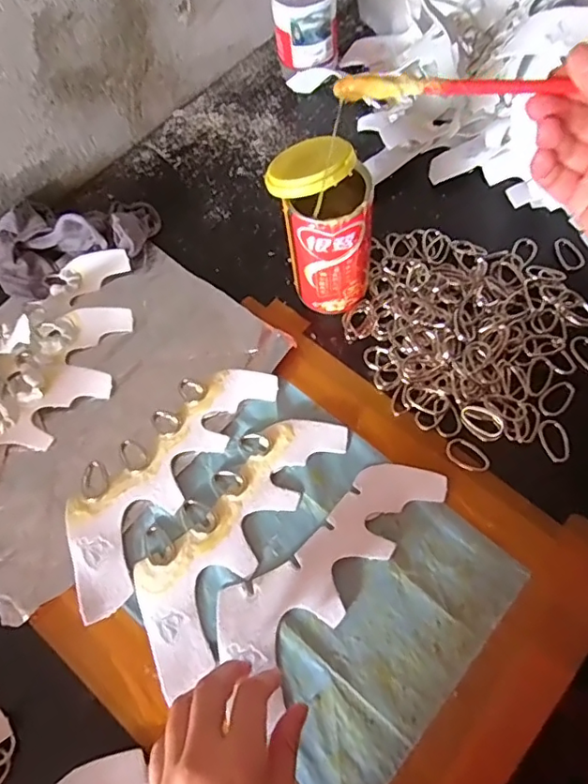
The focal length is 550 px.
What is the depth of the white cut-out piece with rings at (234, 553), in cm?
40.5
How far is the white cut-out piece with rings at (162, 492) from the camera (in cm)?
42.7
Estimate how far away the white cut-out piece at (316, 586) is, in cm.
39.1
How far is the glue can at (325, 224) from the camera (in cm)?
43.4
